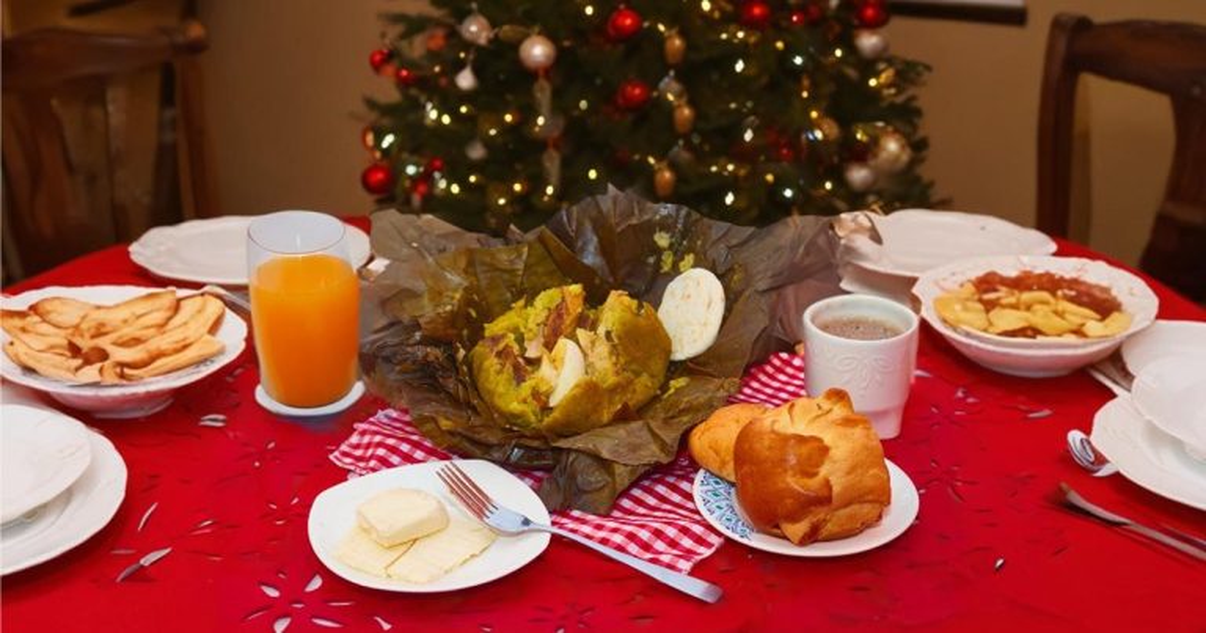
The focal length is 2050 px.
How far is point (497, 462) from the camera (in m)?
1.367
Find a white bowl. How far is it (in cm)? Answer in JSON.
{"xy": [1035, 349], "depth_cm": 147.6}
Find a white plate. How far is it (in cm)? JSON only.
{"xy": [423, 478], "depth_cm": 134.3}
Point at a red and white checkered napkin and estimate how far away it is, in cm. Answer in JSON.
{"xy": [633, 514], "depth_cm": 132.5}
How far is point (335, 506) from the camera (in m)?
1.300
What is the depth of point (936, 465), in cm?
138.1
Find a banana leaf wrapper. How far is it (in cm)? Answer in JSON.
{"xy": [602, 261], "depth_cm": 151.3}
